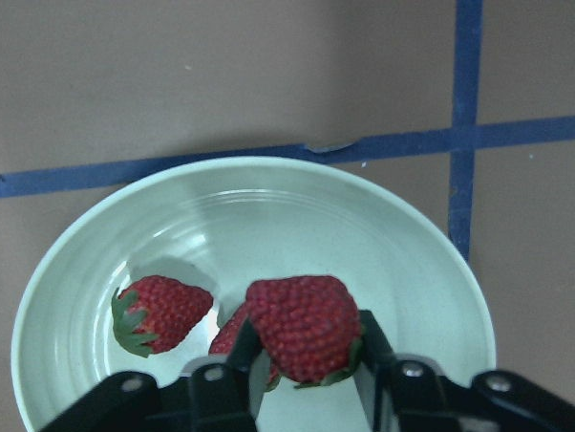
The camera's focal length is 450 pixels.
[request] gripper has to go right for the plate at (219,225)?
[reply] No
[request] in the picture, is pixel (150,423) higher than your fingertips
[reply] No.
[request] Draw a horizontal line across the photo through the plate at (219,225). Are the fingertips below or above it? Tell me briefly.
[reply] In the photo, the fingertips are below the plate at (219,225).
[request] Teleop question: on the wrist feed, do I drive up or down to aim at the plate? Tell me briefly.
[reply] Up, toward the plate.
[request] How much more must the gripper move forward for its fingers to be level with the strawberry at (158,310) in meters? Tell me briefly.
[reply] Roughly 0.007m.
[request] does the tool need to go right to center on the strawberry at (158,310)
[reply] No
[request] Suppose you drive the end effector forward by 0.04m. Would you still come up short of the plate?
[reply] No
